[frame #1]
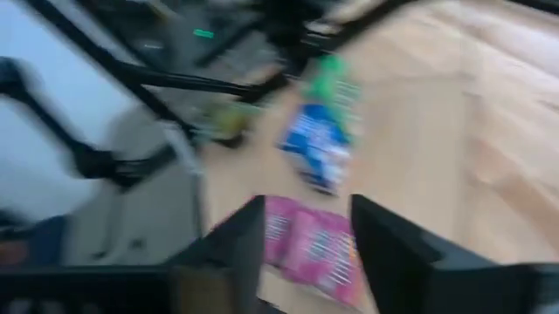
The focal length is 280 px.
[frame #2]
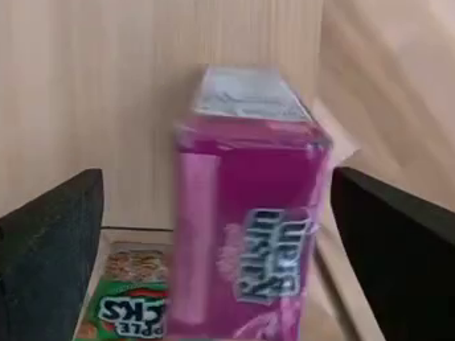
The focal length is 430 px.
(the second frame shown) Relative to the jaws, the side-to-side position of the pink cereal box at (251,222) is 0.9 centimetres right.
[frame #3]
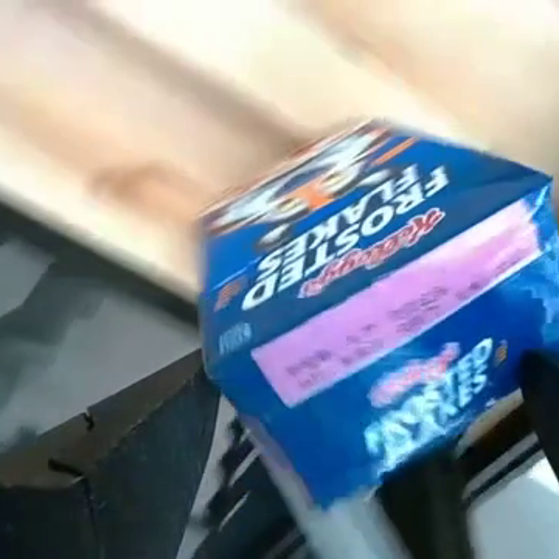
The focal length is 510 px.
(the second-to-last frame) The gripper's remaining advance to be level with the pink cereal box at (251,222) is 0.6 centimetres.
